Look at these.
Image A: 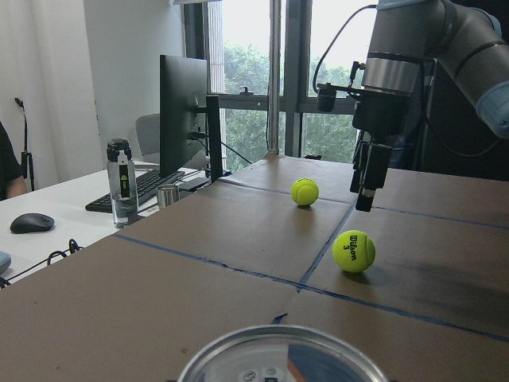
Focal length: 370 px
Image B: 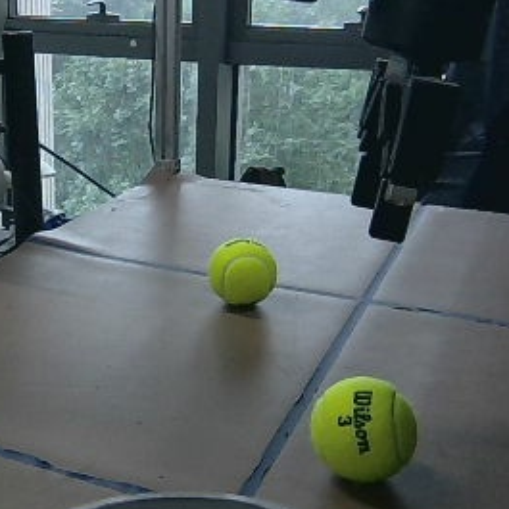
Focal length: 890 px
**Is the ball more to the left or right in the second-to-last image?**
right

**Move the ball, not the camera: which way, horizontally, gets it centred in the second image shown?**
left

